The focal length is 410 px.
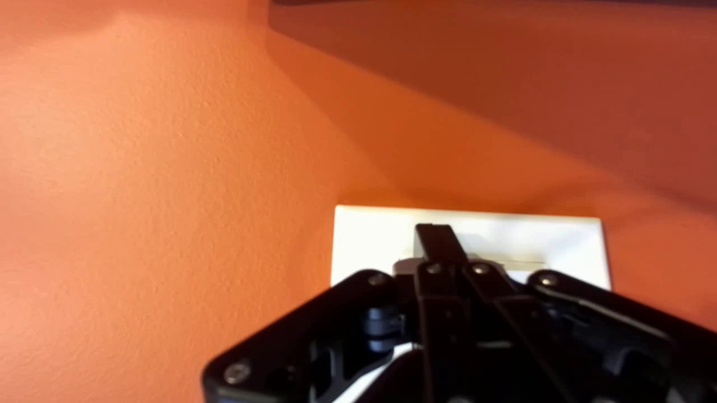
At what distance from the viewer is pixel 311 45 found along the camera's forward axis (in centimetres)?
21.7

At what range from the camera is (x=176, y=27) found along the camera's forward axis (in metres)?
0.216

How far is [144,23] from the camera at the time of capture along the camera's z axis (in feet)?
0.710

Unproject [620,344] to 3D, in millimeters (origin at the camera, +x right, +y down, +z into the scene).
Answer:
(65, 35, 103)

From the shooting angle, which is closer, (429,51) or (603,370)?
(603,370)

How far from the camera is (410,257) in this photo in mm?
177

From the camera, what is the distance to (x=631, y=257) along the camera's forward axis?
18.7 cm

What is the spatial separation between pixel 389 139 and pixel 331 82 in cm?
4.3

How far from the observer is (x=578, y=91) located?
0.694 ft

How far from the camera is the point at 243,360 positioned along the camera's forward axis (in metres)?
0.088

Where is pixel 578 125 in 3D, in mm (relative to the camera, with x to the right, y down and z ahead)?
(109, -39, 206)

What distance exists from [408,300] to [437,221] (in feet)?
0.236

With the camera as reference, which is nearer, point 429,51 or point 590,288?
point 590,288

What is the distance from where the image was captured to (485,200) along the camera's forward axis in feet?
0.638

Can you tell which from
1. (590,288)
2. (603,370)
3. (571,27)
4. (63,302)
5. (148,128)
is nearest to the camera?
(603,370)

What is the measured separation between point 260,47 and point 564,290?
182mm

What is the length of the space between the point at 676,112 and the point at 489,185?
10.5 centimetres

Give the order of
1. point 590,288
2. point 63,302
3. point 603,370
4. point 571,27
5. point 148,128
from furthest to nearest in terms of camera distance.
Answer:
point 571,27
point 148,128
point 63,302
point 590,288
point 603,370

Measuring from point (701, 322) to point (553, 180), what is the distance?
85mm

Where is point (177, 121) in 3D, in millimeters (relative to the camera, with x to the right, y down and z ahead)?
(-90, -40, 201)

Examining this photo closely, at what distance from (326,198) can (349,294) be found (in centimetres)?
8.5

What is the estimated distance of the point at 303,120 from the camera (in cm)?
20.4
